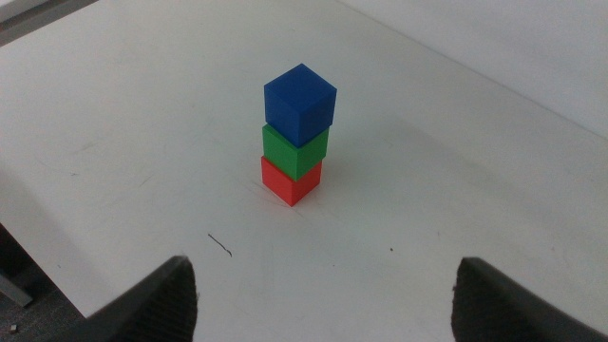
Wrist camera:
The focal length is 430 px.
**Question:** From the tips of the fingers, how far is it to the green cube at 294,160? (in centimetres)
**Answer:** 31.9 cm

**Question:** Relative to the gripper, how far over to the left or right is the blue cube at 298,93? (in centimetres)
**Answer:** 1.3 cm left

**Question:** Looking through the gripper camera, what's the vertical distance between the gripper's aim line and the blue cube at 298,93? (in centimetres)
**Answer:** 0.1 cm up

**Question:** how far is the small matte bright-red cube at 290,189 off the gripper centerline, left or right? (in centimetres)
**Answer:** 2.4 cm left

